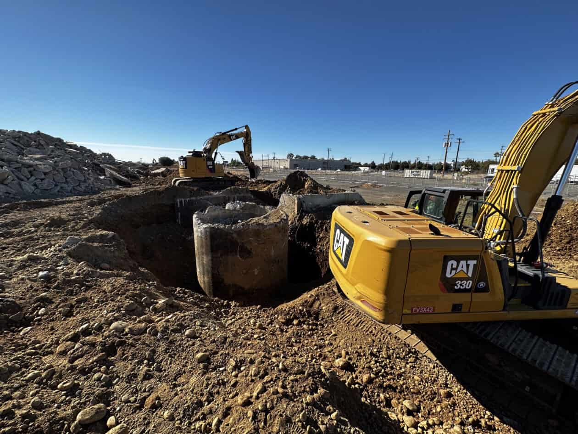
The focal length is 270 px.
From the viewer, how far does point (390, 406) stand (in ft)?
9.32

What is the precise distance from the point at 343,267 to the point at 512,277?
232 cm

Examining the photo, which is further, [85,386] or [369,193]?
[369,193]

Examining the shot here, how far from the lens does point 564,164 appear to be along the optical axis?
3.79 m

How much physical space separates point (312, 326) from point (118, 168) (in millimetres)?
24303

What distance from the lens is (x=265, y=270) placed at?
608 centimetres

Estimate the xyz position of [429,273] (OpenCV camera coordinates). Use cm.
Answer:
(147, 59, 279)

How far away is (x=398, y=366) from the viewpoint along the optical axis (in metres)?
3.35

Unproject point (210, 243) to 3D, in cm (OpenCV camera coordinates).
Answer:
(-167, 56, 565)

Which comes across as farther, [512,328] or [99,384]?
[512,328]

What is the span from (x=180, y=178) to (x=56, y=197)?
17.8 ft

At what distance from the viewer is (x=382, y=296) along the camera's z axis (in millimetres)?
2812

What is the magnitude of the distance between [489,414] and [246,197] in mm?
11260

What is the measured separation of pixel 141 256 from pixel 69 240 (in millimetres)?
2960

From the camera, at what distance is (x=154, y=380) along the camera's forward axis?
2.15m

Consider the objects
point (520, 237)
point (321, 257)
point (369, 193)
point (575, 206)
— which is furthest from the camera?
point (369, 193)

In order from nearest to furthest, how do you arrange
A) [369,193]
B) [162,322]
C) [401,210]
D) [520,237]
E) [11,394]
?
1. [11,394]
2. [162,322]
3. [520,237]
4. [401,210]
5. [369,193]

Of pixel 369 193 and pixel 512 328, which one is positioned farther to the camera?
pixel 369 193

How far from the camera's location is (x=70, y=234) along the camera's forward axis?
18.4 feet

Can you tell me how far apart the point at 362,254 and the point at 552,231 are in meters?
8.76

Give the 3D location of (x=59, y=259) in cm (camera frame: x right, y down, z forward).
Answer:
(-356, 66, 412)

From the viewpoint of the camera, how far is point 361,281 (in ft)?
10.1

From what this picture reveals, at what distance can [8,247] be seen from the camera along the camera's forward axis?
4.83 m
